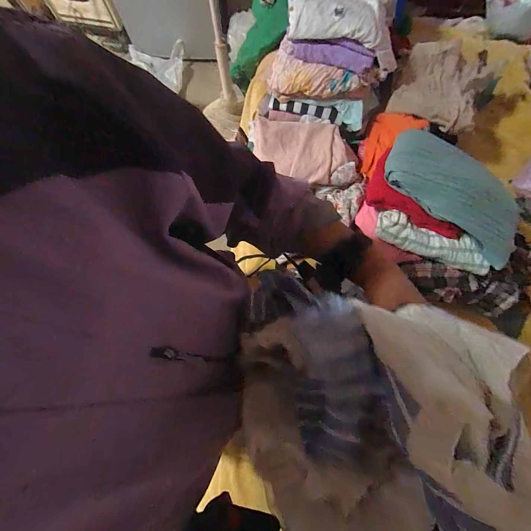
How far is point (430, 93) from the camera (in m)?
0.637
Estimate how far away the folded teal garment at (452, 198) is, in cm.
48.9
